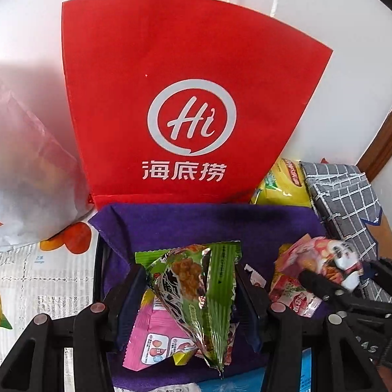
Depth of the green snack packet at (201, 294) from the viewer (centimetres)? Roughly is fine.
Approximately 9 cm.
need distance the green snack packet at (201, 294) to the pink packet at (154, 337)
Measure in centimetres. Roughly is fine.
Approximately 9 cm.
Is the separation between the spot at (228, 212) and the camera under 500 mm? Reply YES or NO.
YES.
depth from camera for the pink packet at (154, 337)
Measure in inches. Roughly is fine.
Approximately 5 in.
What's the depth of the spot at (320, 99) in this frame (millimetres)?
Approximately 297 mm.
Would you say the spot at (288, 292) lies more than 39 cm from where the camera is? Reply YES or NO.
NO.
